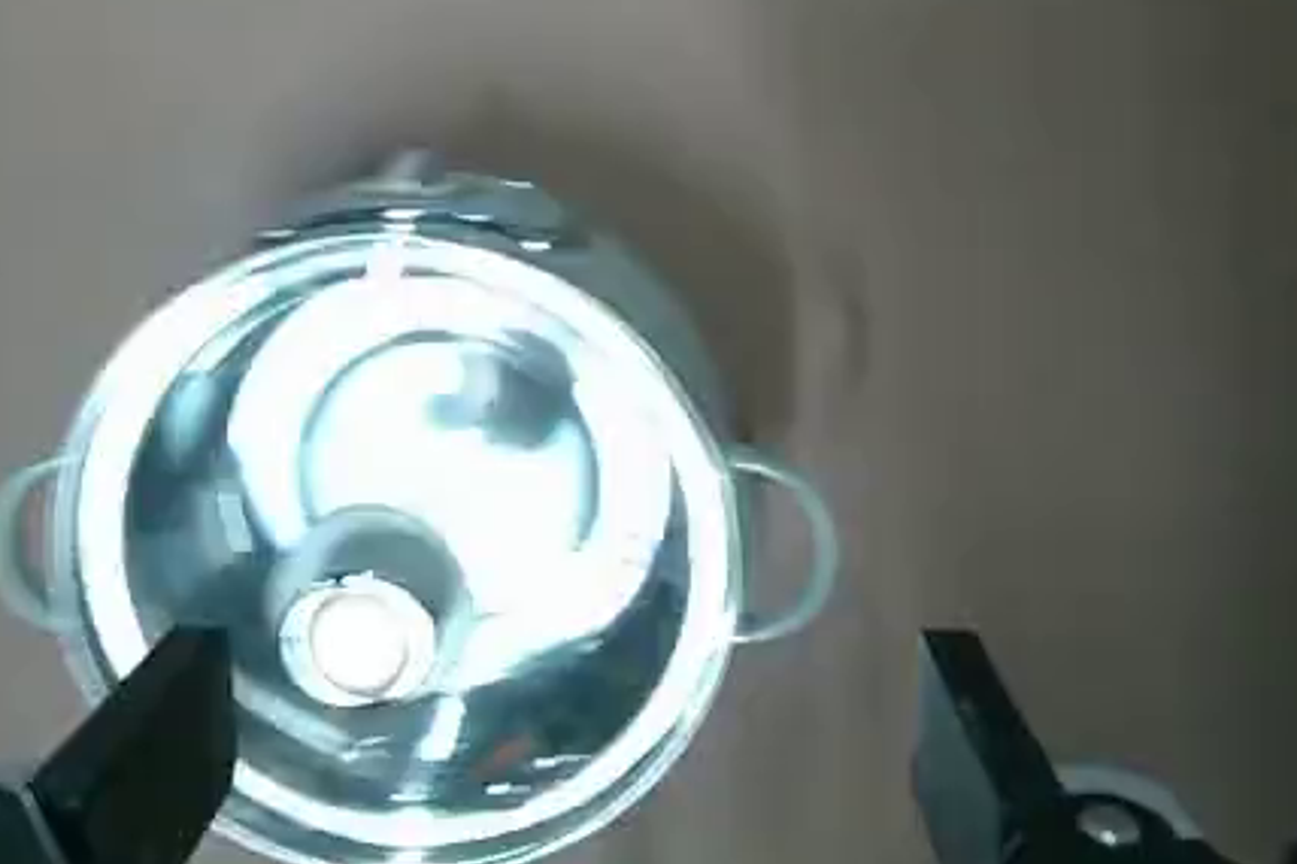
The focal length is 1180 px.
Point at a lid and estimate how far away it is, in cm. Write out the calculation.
Location: (380, 453)
Endpoints: (168, 307), (635, 796)
Apparent size = sqrt((635 - 168)^2 + (796 - 307)^2) = 676 px
Real size ≈ 25.5 cm
Distance from the camera = focal length * real size / apparent size = 1180 * 25.5 / 676 = 44.5 cm
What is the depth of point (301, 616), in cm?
38.2
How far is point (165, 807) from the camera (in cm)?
12.2
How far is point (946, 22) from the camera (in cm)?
51.8
